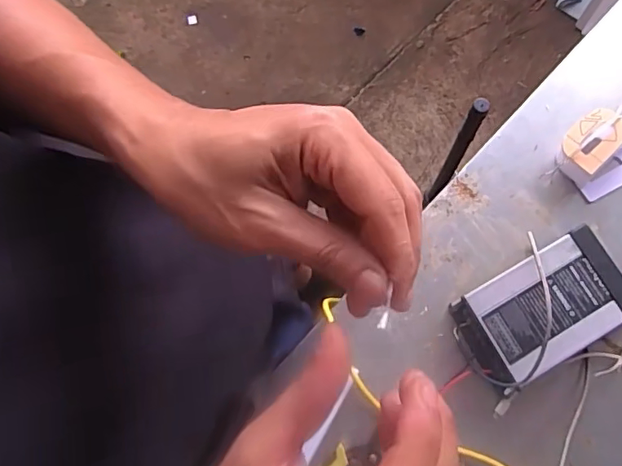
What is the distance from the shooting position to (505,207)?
62.0cm

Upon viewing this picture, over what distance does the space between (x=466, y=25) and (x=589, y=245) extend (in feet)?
3.935

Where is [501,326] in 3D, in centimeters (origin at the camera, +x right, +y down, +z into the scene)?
(20.1, 9.8, 53.7)

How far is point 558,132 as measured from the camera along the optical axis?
0.633m

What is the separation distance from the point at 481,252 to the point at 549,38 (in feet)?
3.772

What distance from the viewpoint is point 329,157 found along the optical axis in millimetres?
212

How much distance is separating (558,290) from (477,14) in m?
1.256

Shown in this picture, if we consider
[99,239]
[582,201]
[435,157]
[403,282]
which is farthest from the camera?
[435,157]

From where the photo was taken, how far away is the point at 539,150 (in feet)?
2.081

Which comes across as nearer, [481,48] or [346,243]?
[346,243]

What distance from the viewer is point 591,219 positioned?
0.593 metres

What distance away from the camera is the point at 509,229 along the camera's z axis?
24.02 inches

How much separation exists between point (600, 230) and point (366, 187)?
1.634ft

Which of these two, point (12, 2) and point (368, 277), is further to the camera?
point (12, 2)

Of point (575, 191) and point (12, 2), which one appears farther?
point (575, 191)

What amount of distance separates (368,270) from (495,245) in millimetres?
437

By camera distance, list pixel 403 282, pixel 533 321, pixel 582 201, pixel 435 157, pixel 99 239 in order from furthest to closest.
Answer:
1. pixel 435 157
2. pixel 582 201
3. pixel 533 321
4. pixel 99 239
5. pixel 403 282

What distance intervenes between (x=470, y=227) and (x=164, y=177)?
462mm

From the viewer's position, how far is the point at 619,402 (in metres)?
0.550

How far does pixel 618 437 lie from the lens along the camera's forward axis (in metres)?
0.547

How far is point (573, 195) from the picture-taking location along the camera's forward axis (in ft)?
1.999

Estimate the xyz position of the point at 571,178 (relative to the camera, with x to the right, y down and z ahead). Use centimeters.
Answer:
(32.4, -6.7, 61.3)

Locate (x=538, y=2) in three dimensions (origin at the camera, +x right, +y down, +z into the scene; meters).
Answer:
(0.697, -0.708, 1.493)
